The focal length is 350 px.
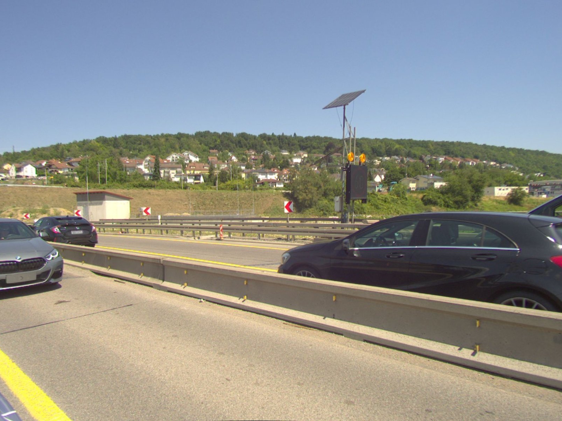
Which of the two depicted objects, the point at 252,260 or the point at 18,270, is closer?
the point at 18,270

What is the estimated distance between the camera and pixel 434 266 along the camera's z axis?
14.1 feet

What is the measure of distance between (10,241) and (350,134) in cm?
1198

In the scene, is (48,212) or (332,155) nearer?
(332,155)

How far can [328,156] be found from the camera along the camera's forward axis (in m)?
15.3

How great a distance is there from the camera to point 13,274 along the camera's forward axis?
22.5 ft

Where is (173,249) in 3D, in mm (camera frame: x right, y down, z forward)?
(-4550, 1609, 14591)

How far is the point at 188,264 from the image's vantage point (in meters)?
10.4

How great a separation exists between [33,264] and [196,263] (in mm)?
4379

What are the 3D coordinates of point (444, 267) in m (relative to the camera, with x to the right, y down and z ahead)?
(1.89, 0.64, 4.20)

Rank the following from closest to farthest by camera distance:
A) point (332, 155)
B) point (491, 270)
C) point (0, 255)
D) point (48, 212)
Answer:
point (491, 270)
point (0, 255)
point (332, 155)
point (48, 212)

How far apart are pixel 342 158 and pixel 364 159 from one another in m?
0.94

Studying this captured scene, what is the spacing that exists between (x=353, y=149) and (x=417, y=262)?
10678mm

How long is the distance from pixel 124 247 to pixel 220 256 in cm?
635

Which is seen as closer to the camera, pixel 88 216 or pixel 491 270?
pixel 491 270

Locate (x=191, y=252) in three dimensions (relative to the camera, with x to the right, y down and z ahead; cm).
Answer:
(-349, 160, 1351)

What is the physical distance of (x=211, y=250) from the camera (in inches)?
555

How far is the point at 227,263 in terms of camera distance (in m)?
10.3

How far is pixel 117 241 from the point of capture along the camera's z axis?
20303 mm

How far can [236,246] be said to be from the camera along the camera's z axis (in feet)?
50.2

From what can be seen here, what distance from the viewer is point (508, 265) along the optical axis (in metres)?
3.86

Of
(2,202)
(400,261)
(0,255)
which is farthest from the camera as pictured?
(2,202)

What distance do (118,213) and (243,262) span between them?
46.0 meters
